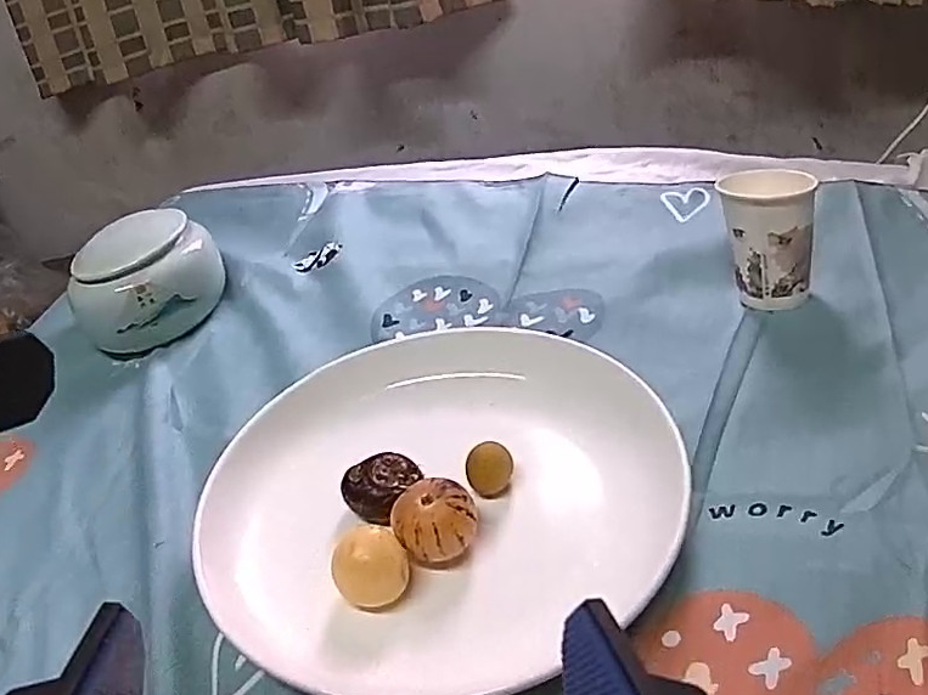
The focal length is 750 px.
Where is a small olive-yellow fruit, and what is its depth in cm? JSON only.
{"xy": [489, 468], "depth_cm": 38.4}
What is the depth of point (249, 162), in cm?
133.4
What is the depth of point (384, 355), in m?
0.470
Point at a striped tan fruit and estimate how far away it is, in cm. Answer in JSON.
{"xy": [434, 523], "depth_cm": 34.7}
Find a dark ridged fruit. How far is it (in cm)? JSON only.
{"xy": [380, 485], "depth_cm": 39.0}
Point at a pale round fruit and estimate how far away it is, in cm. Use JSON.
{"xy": [370, 568], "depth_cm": 34.2}
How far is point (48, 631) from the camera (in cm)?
40.1
